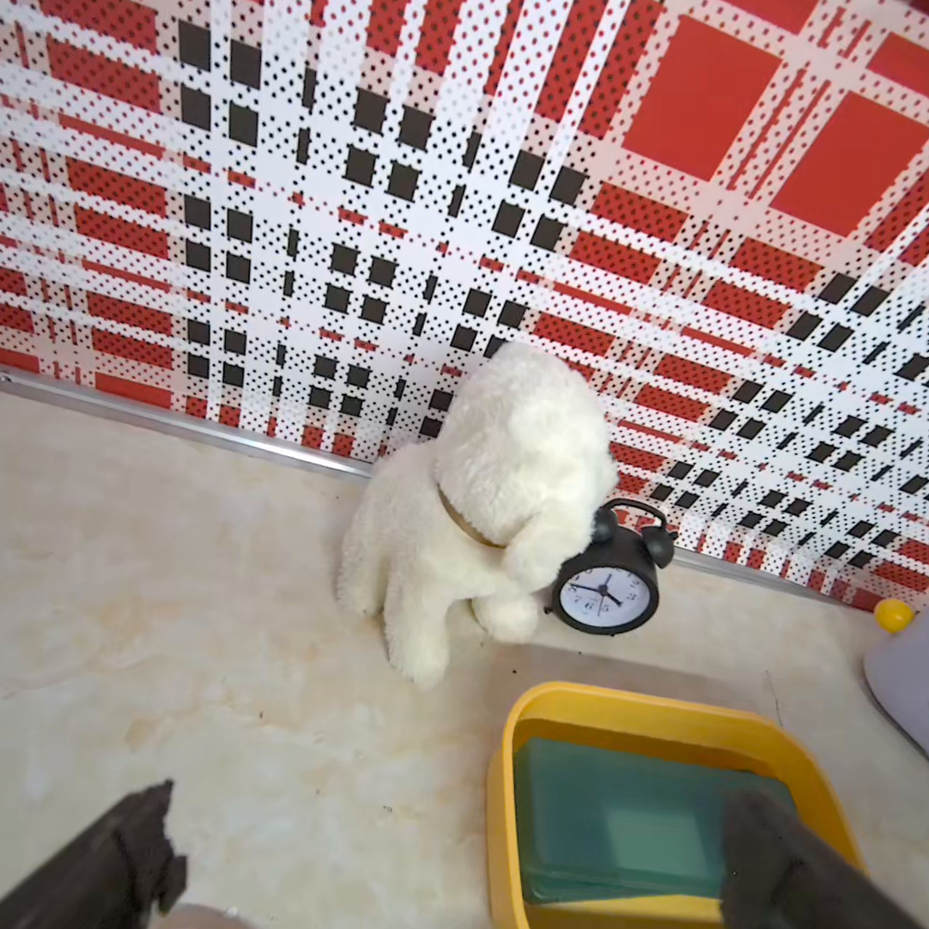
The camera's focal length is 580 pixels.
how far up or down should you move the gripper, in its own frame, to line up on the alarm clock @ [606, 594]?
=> 200 millimeters down.
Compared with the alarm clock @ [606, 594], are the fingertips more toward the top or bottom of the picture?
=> Bottom.
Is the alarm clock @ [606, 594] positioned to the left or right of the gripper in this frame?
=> Right.
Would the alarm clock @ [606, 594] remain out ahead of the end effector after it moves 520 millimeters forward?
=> No.
